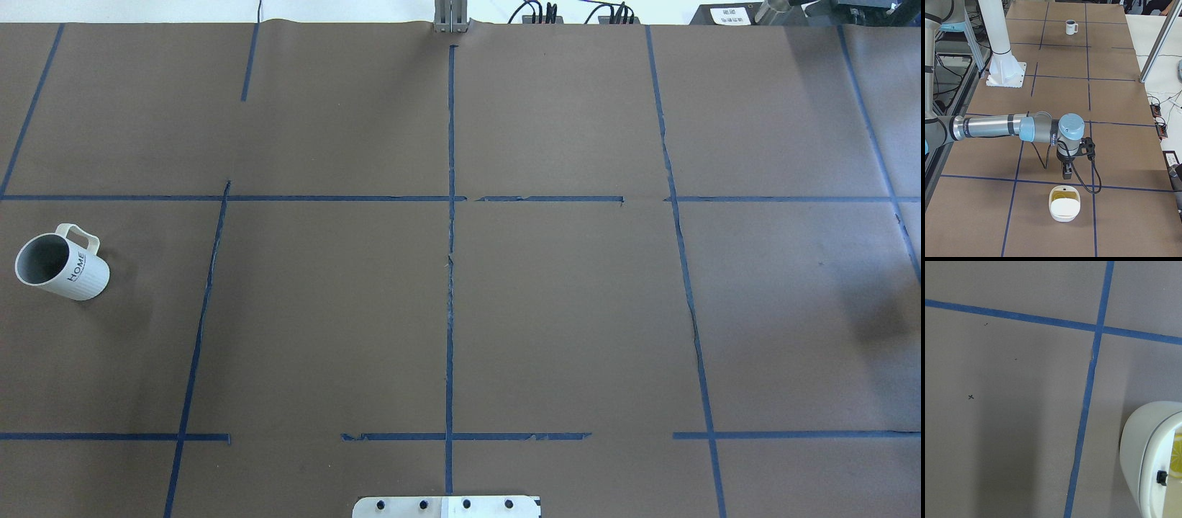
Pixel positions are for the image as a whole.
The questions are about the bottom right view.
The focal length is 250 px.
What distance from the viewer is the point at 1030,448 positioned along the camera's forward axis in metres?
0.363

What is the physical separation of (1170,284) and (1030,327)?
8.03 inches

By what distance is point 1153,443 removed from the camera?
22.2 centimetres

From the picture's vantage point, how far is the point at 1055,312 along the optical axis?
349 millimetres

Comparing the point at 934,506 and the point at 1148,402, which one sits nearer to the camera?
the point at 1148,402

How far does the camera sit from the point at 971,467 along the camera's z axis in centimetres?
36.9

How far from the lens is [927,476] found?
1.227ft

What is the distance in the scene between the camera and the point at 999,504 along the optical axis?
0.370 metres

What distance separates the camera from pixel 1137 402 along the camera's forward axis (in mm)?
350

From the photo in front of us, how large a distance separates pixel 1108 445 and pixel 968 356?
0.240m

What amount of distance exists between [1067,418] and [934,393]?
19.7 cm

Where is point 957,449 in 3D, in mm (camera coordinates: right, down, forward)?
(-141, 89, 369)

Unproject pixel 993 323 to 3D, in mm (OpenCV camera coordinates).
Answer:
(-86, -94, 355)

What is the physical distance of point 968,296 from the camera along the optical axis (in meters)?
0.355

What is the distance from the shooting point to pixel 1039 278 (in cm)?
34.8

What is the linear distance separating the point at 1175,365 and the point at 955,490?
369mm

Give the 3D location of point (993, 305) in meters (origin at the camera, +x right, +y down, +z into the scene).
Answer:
(-0.085, -0.119, 0.354)

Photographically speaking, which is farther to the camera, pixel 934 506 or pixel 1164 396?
pixel 934 506

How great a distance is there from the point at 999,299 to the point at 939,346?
0.362 ft

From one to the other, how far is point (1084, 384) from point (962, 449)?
0.204m
